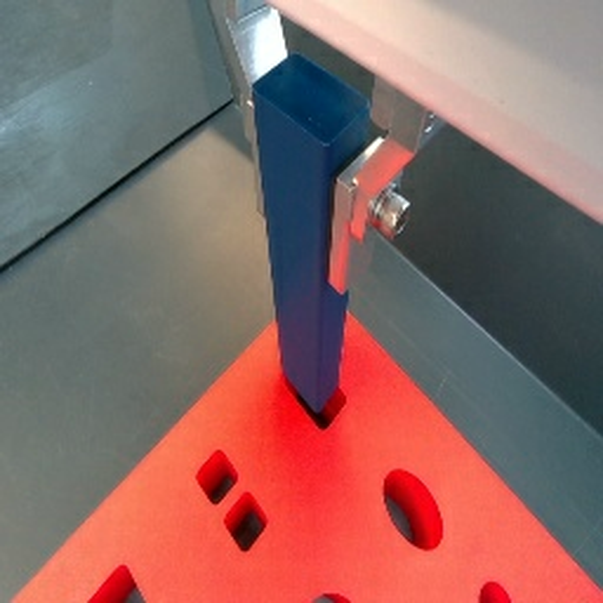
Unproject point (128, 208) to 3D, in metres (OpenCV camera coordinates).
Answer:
(-0.159, -0.066, 0.349)

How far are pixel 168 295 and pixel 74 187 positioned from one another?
4.90 inches

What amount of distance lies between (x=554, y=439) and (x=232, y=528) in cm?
24.7

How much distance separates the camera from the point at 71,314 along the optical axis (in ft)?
0.983

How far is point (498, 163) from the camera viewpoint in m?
0.266

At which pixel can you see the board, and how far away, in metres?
(283, 507), 0.203 metres

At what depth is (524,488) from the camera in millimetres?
265

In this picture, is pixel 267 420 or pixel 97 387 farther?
pixel 97 387

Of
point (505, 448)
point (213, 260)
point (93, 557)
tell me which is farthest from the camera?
point (213, 260)

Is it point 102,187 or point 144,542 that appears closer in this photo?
point 144,542

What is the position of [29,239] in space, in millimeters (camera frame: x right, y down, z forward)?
(-233, -41, 319)

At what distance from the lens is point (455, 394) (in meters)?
0.292

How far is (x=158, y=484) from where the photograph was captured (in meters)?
0.205

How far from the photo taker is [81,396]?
273 mm

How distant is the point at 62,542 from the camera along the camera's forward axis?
234 mm

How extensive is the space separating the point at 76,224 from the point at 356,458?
294 mm

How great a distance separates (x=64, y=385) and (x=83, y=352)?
2.2cm

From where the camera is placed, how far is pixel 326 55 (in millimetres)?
328
